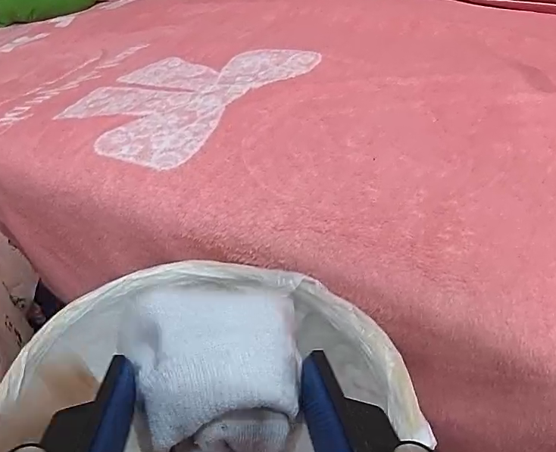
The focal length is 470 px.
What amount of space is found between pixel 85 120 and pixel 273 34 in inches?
11.19

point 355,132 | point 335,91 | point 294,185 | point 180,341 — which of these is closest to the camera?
point 180,341

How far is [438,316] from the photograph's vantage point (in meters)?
0.241

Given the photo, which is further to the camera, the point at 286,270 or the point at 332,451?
the point at 286,270

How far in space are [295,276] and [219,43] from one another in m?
0.418

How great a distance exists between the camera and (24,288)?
1.758 feet

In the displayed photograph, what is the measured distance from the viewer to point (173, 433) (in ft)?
0.343

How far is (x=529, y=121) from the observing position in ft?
1.201

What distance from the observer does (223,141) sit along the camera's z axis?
38.1 centimetres

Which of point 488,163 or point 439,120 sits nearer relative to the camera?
point 488,163

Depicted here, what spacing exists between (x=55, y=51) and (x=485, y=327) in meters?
0.760

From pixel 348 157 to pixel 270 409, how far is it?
26.5 centimetres

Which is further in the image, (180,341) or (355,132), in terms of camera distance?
(355,132)

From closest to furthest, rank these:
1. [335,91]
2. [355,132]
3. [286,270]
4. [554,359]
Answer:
[554,359] < [286,270] < [355,132] < [335,91]

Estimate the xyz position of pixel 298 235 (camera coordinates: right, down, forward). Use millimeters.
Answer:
(13, 5, 287)

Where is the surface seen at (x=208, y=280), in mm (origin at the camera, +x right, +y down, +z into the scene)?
(-44, 35, 300)

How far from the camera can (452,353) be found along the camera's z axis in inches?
9.42

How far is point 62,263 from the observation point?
0.462 m

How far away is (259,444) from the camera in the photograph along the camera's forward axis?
111 millimetres

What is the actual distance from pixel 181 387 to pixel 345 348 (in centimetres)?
18.0

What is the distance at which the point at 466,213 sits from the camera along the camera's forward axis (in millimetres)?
289

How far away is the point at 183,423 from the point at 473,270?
0.660 ft

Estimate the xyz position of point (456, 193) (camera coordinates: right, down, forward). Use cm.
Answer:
(12.2, -2.3, 30.5)
